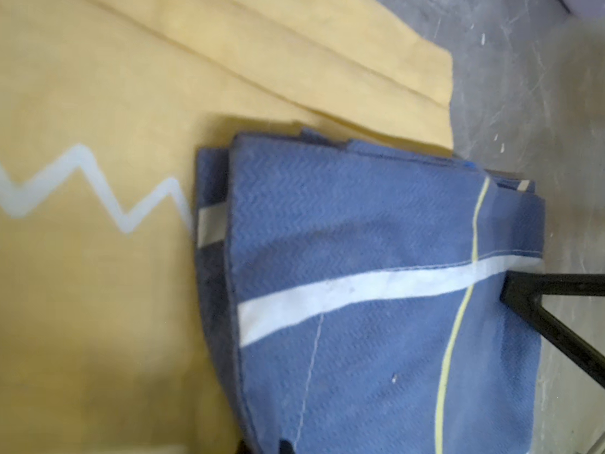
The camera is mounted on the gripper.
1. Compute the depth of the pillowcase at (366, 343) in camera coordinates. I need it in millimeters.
112
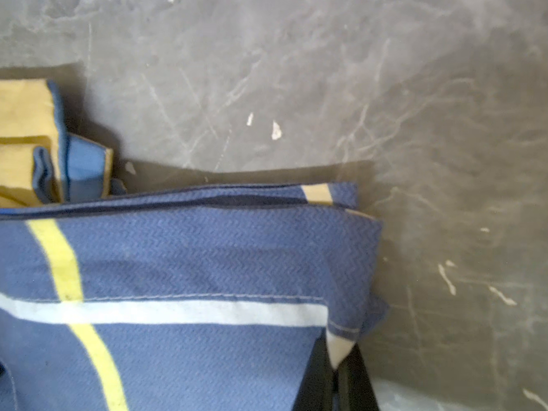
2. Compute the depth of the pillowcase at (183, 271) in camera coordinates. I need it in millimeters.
105
